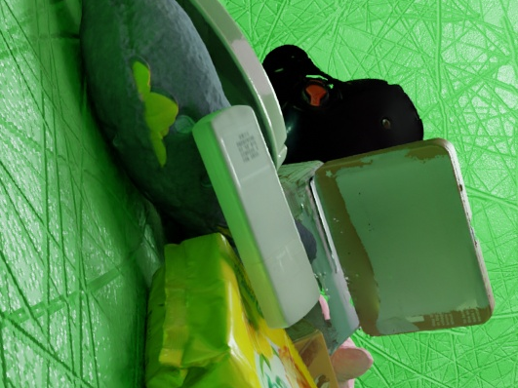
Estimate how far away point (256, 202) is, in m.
0.59
